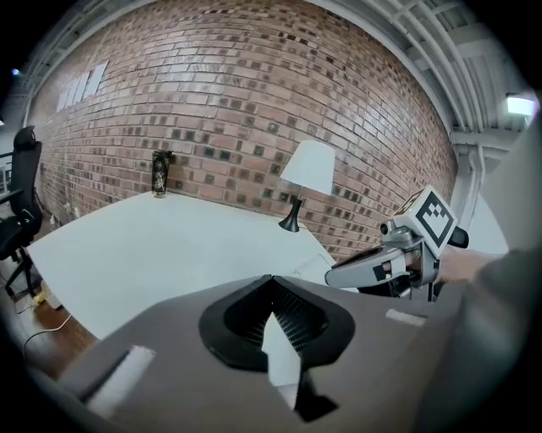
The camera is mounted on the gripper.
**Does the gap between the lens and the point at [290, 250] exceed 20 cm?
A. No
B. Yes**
B

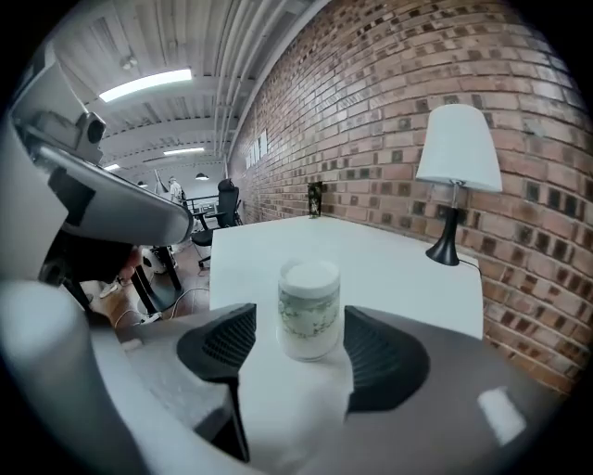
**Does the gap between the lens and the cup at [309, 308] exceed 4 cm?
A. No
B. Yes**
B

